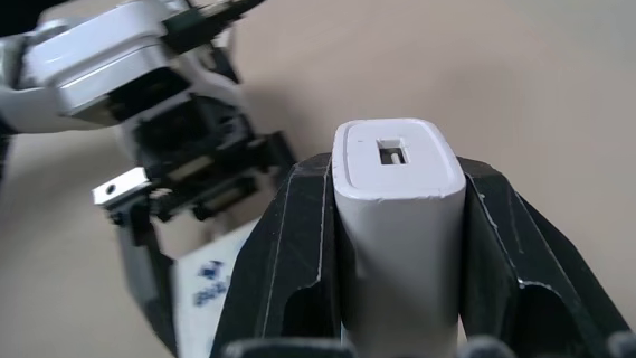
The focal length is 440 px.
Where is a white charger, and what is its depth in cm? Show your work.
Location: (398, 177)
Endpoints: (352, 248), (459, 248)
Span in the image = 459 - 352 = 107 px
Physical span ≈ 1.8 cm
Depth = focal length × physical span / span in the image = 440 × 1.8 / 107 = 7.4 cm
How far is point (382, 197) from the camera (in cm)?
6.8
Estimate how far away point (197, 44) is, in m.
0.180
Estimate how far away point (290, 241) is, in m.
0.063
